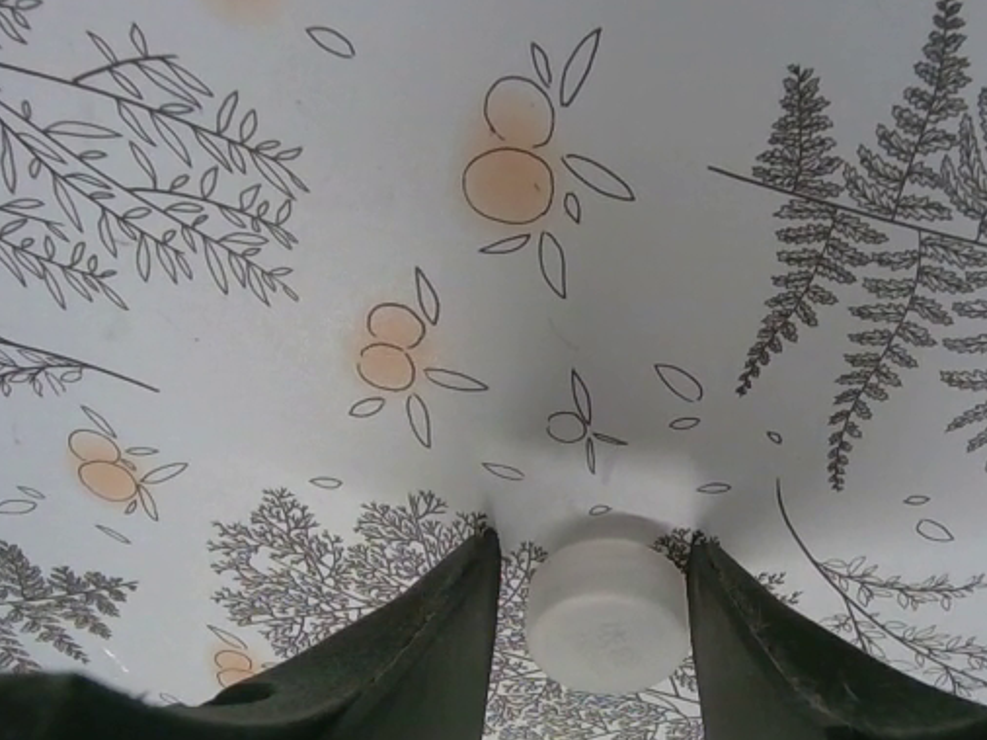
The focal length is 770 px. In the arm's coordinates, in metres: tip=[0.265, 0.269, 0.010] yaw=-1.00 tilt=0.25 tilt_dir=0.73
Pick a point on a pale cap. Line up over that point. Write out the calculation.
Pale cap: at (601, 623)
Where the gripper would land: (591, 554)
Error right in the image ≈ 0.002 m
Error up in the image ≈ -0.007 m
Image right, in the arm's axes = (cos(yaw), sin(yaw)) = (cos(-1.00), sin(-1.00)) = (0.540, -0.841)
Image up, in the arm's axes = (-sin(yaw), cos(yaw)) = (0.841, 0.540)
Move = error right × image right + error up × image up = 0.002 × (0.540, -0.841) + (-0.007) × (0.841, 0.540) = (-0.005, -0.005) m
Target = tip + move = (0.265, 0.269) + (-0.005, -0.005) = (0.260, 0.264) m
Length of the move = √((-0.005)² + (-0.005)²) = 0.007 m
Lined up already (within 0.02 m)? 0.007 < 0.02, so yes
